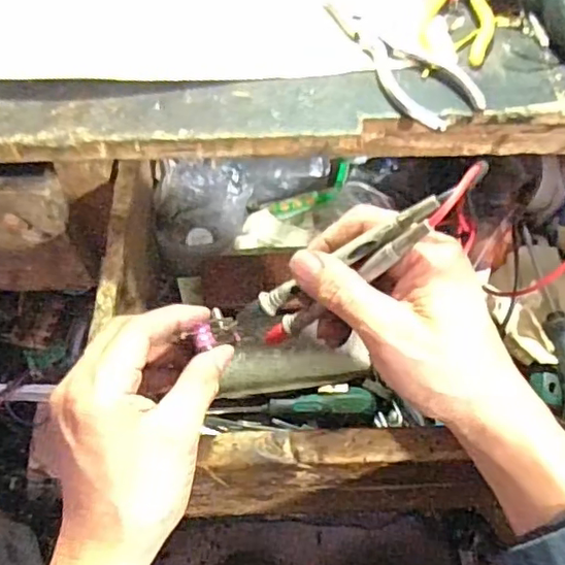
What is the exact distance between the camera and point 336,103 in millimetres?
392

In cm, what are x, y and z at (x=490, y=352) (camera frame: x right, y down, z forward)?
(10.3, 3.4, 31.1)

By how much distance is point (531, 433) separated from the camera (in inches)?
11.91

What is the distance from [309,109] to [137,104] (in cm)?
11.1

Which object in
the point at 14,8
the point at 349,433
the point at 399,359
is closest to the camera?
the point at 399,359

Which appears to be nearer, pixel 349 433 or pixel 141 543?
pixel 141 543

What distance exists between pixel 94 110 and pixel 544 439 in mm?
323

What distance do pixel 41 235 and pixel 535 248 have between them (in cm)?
39.7

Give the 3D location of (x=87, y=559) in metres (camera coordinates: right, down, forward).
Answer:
(-0.092, 0.131, 0.294)

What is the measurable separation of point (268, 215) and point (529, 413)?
0.926ft

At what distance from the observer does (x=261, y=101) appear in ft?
1.292

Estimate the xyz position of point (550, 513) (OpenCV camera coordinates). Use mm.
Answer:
(123, 107, 292)

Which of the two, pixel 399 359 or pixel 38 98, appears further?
pixel 38 98

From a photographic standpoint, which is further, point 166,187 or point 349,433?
point 166,187

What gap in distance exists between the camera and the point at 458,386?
300mm

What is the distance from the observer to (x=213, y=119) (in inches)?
15.15

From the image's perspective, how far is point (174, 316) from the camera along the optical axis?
13.49 inches

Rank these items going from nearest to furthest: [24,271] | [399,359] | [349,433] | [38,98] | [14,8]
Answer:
1. [399,359]
2. [349,433]
3. [38,98]
4. [14,8]
5. [24,271]

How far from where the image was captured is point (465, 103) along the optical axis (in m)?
0.386

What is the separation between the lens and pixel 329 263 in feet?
1.050

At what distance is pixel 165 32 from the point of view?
444mm

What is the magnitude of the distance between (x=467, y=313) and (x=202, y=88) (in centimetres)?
22.3

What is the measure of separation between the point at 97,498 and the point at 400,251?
0.189 m
